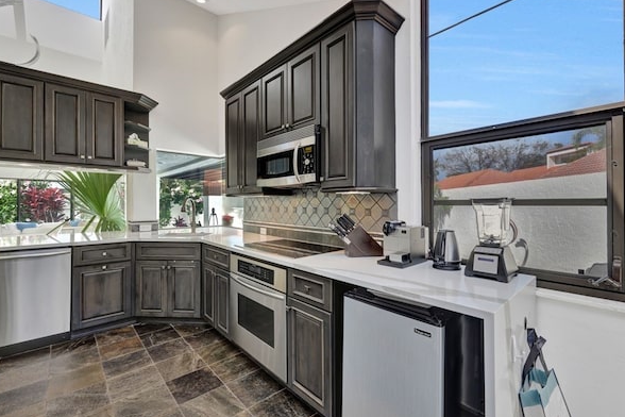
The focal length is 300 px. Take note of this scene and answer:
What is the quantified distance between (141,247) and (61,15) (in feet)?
12.5

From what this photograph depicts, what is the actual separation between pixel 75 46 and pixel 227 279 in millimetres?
4391

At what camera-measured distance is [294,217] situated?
303 centimetres

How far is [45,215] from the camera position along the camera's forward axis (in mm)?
5433

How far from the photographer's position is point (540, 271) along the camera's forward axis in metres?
1.57

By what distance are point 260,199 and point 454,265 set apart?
2428 mm

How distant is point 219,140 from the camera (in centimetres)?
427

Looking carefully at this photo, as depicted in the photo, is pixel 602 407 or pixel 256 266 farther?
pixel 256 266

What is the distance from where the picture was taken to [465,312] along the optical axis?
1.09 m

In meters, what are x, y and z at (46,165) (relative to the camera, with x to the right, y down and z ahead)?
(-2.61, -0.42, 2.91)

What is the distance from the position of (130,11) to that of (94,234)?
268cm

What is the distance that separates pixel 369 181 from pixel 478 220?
2.25 ft

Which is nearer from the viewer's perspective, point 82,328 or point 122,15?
point 82,328

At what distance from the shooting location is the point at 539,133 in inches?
62.6

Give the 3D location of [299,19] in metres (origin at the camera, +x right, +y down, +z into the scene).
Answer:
(-0.13, -1.87, 2.99)

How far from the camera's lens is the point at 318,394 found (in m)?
1.68

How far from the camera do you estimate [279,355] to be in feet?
6.41

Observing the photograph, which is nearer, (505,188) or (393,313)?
(393,313)

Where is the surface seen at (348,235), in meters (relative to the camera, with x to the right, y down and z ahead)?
(0.24, 0.19, 2.02)

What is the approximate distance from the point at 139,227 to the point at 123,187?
1.99ft

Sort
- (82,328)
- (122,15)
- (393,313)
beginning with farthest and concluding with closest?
(122,15), (82,328), (393,313)

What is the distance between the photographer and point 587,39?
1.48m

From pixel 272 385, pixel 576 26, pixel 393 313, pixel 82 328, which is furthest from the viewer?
pixel 82 328
